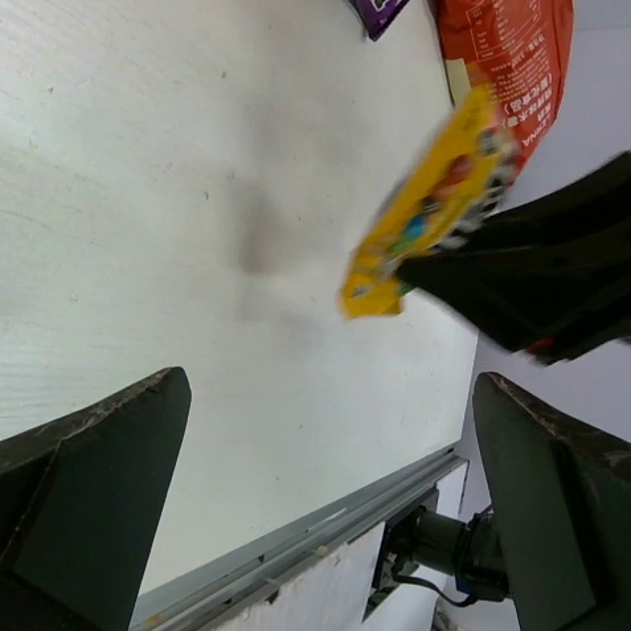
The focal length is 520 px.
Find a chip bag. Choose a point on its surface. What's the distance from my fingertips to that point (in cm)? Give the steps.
Where the fingertips would meet: pixel (328, 381), depth: about 14.9 cm
Chip bag: pixel (458, 184), depth: about 23.2 cm
Forward = object depth - fingertip depth = 23.2 - 14.9 = 8.3 cm
Right of the fingertips: about 5.5 cm
Down from the fingertips: about -7.8 cm
Straight-line distance = sqrt(forward^2 + right^2 + down^2) = sqrt(8.3^2 + 5.5^2 + (-7.8)^2) = 12.6 cm
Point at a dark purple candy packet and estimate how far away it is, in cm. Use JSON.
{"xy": [376, 20], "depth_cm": 33.5}
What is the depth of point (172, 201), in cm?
22.0
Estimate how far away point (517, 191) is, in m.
0.878
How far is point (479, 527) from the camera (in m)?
0.582
